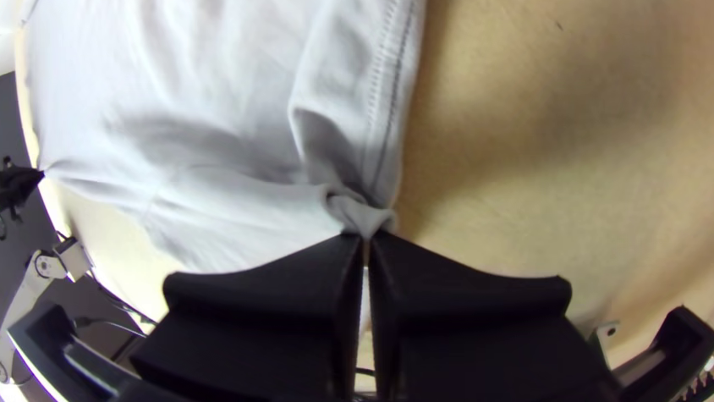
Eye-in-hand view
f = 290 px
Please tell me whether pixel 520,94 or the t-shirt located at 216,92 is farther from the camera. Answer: the t-shirt located at 216,92
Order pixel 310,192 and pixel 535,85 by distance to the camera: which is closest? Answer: pixel 535,85
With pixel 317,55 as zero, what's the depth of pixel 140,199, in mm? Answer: about 78 millimeters
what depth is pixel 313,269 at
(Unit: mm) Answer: about 63 millimeters
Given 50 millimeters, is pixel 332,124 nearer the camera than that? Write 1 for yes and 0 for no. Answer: 0
